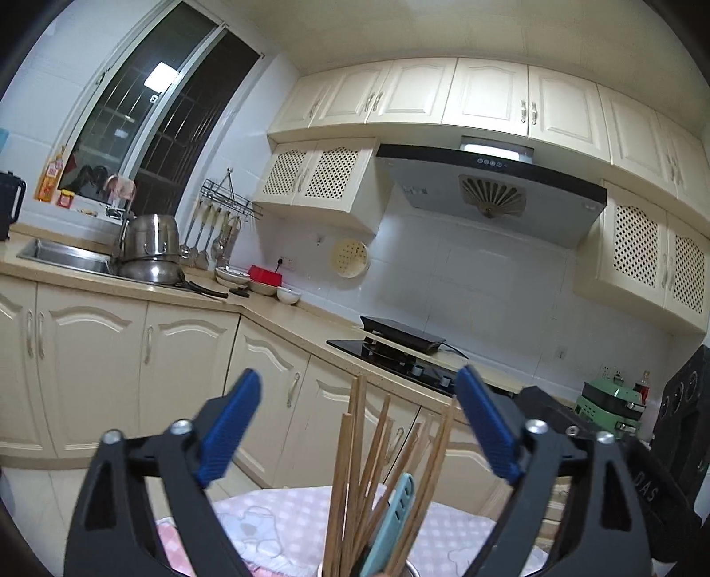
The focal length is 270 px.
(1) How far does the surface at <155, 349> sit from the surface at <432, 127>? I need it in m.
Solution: around 1.406m
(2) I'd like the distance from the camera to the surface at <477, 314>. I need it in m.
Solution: around 1.211m
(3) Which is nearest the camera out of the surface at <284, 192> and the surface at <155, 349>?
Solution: the surface at <155, 349>
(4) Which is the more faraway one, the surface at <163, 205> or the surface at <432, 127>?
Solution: the surface at <163, 205>
